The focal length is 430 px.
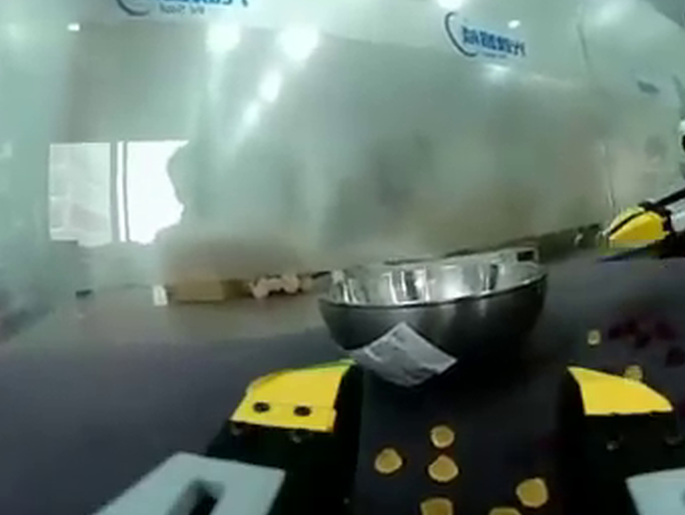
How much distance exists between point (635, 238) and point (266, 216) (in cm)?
51.2

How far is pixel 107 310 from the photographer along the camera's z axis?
560 mm

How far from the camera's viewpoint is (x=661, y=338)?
0.316m

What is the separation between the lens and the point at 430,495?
194 millimetres

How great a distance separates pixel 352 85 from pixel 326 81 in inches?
1.98

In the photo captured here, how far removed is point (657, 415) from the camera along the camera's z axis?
71 mm

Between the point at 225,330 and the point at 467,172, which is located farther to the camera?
the point at 467,172

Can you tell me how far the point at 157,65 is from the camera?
1.854ft

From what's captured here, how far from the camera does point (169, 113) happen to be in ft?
1.909

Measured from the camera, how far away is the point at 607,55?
105.7cm

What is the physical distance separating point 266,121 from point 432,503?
0.593 meters

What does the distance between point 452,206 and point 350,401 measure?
0.738 meters

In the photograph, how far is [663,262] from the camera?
681mm

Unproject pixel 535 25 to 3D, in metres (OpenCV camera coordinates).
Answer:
(0.484, -0.605, 0.904)

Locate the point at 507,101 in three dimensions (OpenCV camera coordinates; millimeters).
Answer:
(364, -350, 857)

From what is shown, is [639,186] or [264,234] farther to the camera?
[639,186]

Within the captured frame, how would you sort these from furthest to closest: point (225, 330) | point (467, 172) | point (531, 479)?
1. point (467, 172)
2. point (225, 330)
3. point (531, 479)

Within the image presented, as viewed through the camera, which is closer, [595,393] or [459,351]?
[595,393]

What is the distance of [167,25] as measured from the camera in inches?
22.18

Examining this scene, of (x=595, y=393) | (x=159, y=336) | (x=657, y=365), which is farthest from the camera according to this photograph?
(x=159, y=336)

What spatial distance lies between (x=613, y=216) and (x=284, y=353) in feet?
3.398

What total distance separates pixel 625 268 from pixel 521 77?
1.688 ft

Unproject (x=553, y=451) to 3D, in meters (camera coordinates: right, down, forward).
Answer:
(0.112, 0.117, 0.205)
